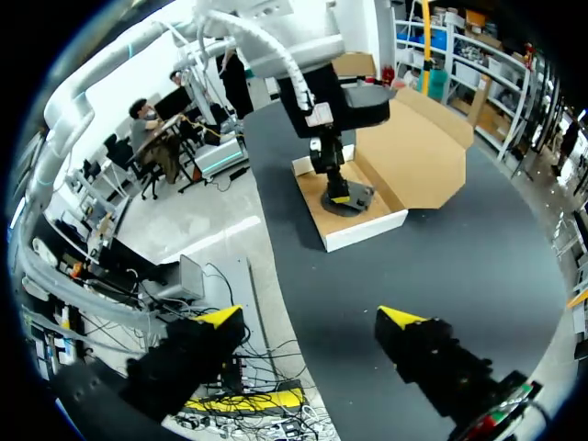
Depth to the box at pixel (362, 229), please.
0.280 metres
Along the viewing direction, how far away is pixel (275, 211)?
0.370 metres
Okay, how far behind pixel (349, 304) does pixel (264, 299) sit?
0.785 metres
